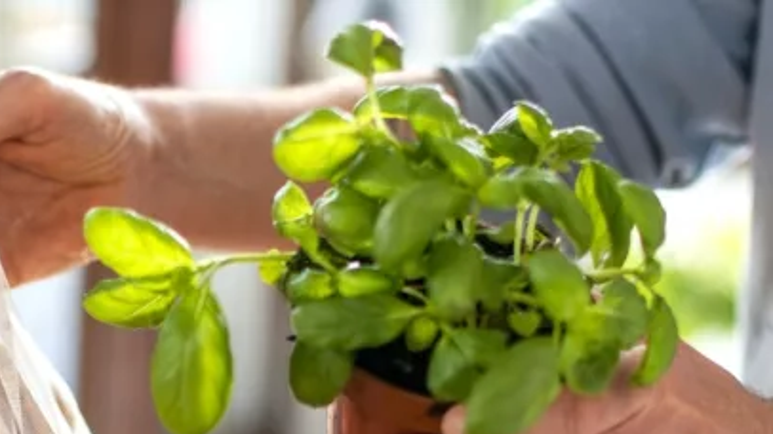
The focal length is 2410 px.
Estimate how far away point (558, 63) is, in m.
1.588
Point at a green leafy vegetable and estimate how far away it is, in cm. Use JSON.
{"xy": [416, 261], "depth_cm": 100.7}
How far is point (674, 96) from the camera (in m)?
1.569
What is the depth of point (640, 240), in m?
1.035
